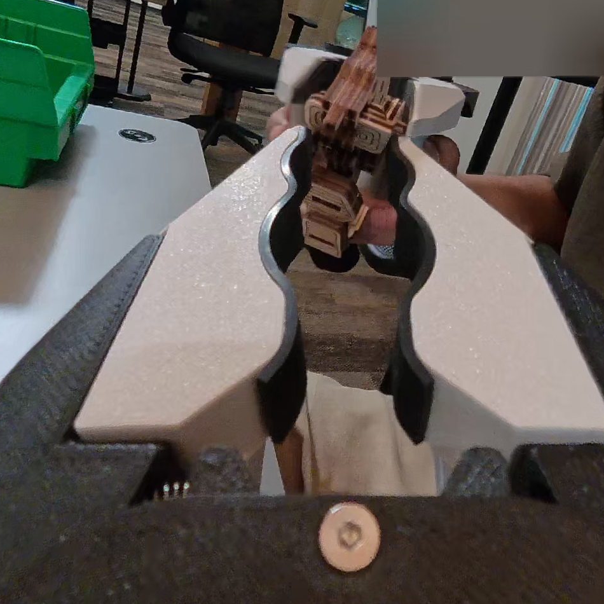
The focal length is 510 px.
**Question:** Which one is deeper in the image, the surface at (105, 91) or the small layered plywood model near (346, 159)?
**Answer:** Of the small layered plywood model near (346, 159) and the surface at (105, 91), the one farther from the camera is the surface at (105, 91).

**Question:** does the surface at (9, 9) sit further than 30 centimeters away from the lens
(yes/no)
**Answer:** Yes

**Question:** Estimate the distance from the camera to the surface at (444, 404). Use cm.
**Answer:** Along the camera's viewing axis, the surface at (444, 404) is 7.3 centimeters out.

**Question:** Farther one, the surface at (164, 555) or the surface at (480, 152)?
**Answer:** Seen from the camera, of the surface at (164, 555) and the surface at (480, 152) the further one is the surface at (480, 152).

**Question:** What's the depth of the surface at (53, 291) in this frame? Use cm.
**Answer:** The distance between the camera and the surface at (53, 291) comes out to 29.3 centimeters.

